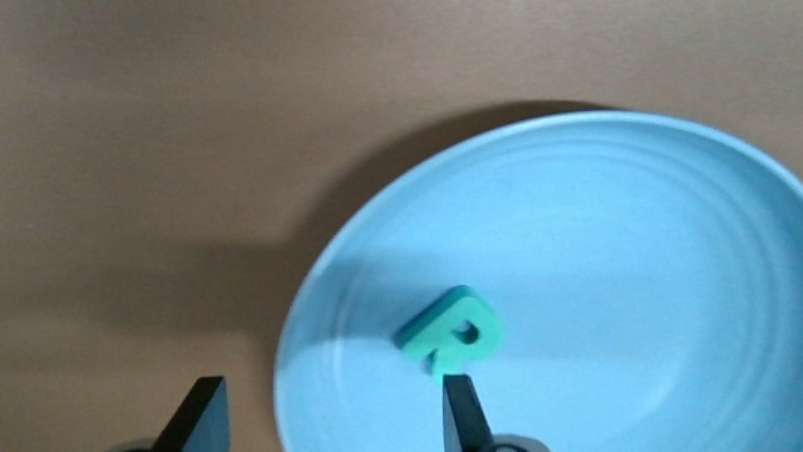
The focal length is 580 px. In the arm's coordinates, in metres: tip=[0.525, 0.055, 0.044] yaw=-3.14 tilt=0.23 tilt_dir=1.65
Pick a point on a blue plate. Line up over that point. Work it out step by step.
Blue plate: at (670, 277)
Where the gripper would land: (338, 321)
Gap right in the image ≈ 0.117 m
Gap up in the image ≈ 0.012 m
Image right, in the arm's axes = (cos(yaw), sin(yaw)) = (cos(-3.14), sin(-3.14)) = (-1.000, -0.002)
Image up, in the arm's axes = (-sin(yaw), cos(yaw)) = (0.002, -1.000)
Move = gap right × image right + gap up × image up = 0.117 × (-1.000, -0.002) + 0.012 × (0.002, -1.000) = (-0.117, -0.012) m
Target = tip + move = (0.525, 0.055) + (-0.117, -0.012) = (0.408, 0.043) m
Distance to move = √((-0.117)² + (-0.012)²) = 0.118 m
Already lined up (within 0.02 m)? 0.118 ≥ 0.02, so no
